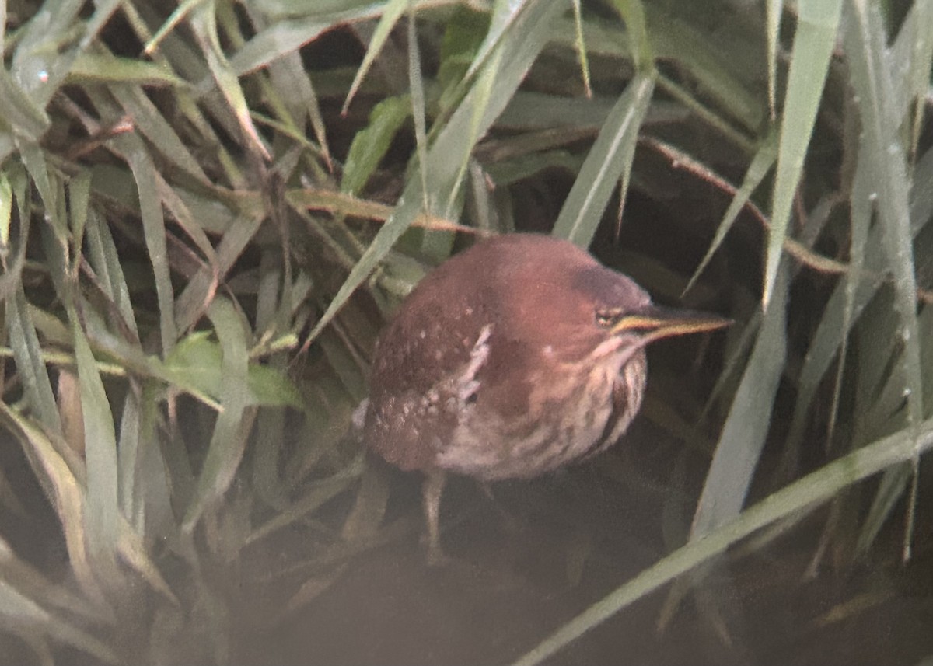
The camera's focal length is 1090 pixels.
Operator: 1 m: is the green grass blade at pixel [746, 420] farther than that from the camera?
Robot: nope
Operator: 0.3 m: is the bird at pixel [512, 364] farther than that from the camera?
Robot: yep
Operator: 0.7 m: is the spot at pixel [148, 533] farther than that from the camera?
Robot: nope
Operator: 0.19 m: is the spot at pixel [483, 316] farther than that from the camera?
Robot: yep
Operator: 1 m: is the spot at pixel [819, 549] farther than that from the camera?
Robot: nope
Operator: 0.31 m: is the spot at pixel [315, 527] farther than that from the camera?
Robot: yep
